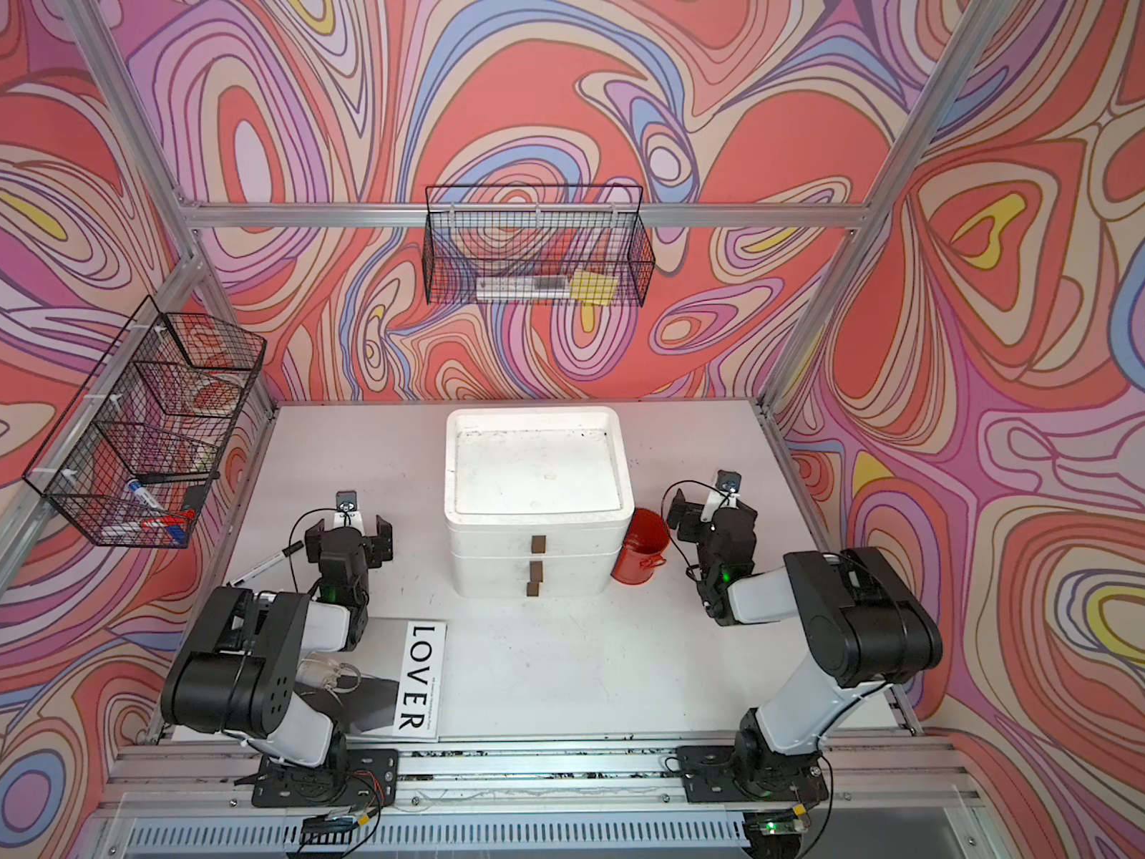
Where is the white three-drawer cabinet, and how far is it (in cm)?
(538, 501), 76.9 cm
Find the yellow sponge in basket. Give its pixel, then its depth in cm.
(591, 286), 92.6 cm
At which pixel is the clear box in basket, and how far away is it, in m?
(527, 287), 0.828 m
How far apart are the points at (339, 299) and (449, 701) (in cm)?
78.0
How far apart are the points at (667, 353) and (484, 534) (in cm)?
66.6
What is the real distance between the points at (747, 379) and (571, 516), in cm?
74.2
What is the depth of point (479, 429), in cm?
85.3
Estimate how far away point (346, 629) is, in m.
0.680
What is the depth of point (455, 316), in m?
1.100
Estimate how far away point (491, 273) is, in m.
1.026
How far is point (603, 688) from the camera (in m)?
0.834
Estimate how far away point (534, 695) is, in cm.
82.7
